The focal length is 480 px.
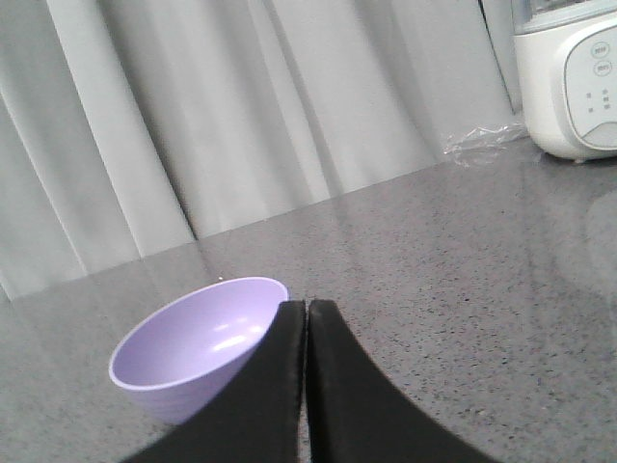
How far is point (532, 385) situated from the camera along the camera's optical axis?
0.905 ft

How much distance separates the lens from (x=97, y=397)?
0.41m

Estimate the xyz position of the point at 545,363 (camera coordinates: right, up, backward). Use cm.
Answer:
(14.2, -8.7, -28.9)

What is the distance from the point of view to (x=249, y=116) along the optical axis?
754 millimetres

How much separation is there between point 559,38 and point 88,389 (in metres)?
0.59

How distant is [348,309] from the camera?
1.379 feet

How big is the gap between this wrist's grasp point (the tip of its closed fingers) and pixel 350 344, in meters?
0.03

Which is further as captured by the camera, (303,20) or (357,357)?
(303,20)

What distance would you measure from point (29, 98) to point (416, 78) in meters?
0.59

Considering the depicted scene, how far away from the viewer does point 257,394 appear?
0.08 metres

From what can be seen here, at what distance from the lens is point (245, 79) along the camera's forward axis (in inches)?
29.32

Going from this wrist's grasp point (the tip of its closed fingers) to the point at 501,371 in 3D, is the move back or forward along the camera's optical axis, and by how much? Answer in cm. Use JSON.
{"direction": "forward", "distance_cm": 17.3}

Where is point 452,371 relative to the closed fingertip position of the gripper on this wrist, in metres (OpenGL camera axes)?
(0.092, -0.069, -0.186)

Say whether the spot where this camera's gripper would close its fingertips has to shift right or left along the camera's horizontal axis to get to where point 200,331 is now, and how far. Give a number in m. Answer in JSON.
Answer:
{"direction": "left", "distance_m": 0.088}

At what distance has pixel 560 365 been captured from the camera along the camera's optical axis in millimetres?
284

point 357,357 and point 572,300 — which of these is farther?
point 572,300

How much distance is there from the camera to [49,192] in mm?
751

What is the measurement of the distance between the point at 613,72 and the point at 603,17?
5.7cm

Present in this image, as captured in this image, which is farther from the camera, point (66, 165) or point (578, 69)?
point (66, 165)

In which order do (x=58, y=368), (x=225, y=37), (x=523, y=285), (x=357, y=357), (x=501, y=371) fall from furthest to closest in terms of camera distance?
(x=225, y=37) → (x=58, y=368) → (x=523, y=285) → (x=501, y=371) → (x=357, y=357)

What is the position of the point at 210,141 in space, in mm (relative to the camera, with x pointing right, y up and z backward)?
(-155, 121, -770)

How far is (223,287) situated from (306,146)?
0.42 m

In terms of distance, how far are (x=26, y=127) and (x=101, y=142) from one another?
10.7 centimetres

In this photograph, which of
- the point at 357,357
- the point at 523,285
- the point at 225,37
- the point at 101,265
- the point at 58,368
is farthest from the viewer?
the point at 101,265

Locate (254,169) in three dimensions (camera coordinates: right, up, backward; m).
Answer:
(-0.085, 0.077, -0.775)

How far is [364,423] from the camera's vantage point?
68 millimetres

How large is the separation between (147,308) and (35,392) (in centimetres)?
14.4
